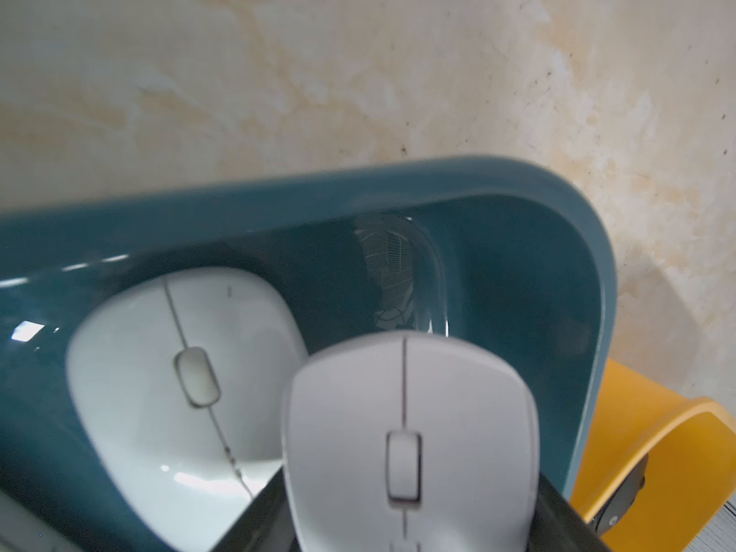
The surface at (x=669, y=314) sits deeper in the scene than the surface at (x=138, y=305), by 0.12 meters.
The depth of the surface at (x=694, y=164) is 0.16 meters.
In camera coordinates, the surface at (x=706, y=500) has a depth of 0.22 meters.
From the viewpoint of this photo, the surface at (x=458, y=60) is 0.10 meters away.
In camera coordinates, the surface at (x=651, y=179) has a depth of 0.15 meters.
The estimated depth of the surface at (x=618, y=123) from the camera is 0.13 meters.
